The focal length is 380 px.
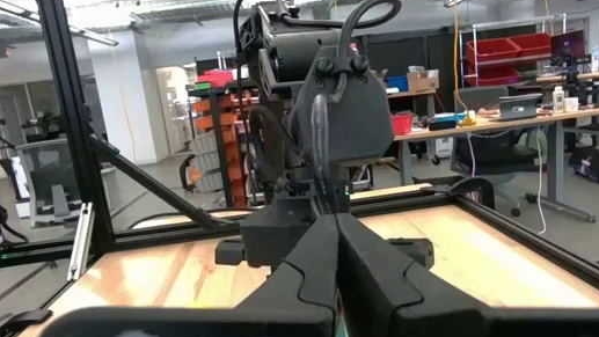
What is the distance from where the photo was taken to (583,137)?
368.2cm

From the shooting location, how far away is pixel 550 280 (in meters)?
0.466

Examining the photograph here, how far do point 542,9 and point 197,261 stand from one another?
5.907m

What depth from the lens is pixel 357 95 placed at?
242 mm

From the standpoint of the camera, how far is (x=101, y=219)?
2.405 ft

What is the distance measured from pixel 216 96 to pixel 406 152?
56.07 inches

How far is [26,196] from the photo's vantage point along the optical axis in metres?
3.363

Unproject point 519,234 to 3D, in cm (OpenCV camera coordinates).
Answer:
(34.1, 10.2, 58.2)

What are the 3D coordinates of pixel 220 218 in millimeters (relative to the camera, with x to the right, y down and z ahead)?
(-165, 104, 785)

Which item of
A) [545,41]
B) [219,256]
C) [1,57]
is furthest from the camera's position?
[1,57]

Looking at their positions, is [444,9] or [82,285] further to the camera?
[444,9]

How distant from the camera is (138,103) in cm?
512.9

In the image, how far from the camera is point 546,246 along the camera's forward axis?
0.525 m

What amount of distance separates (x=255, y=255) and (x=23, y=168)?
3.701 m

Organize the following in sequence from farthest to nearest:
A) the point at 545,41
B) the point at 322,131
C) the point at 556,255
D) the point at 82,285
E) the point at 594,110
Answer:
the point at 545,41 → the point at 594,110 → the point at 82,285 → the point at 556,255 → the point at 322,131

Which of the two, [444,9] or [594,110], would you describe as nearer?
[594,110]

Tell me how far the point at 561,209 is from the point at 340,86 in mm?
3155

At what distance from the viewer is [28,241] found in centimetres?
79.8

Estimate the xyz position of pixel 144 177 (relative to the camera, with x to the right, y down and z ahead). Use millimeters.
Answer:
(-305, 18, 735)

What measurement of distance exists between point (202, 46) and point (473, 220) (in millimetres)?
5073

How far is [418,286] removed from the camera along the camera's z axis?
0.064 metres

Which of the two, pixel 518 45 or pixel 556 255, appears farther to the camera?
pixel 518 45

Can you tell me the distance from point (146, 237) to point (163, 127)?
4.809 metres
